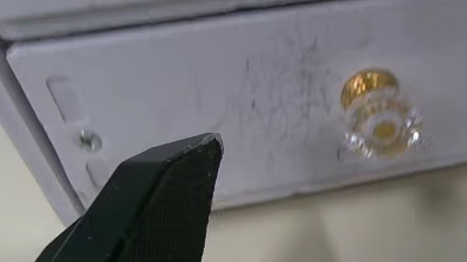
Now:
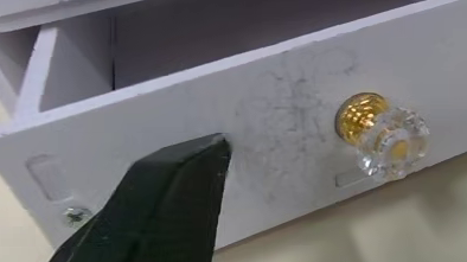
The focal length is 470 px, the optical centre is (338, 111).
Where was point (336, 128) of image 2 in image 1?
moved
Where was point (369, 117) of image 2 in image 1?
moved
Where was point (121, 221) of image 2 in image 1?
on the gripper
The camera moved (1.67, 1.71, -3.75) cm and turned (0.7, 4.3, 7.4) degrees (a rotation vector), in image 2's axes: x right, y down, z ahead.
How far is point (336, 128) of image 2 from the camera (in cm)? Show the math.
In image 1: it moved, so can't triangulate
Depth by eye ≈ 11.6 cm
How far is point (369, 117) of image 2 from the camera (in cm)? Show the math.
In image 1: it moved, so can't triangulate
Depth by eye ≈ 11.0 cm
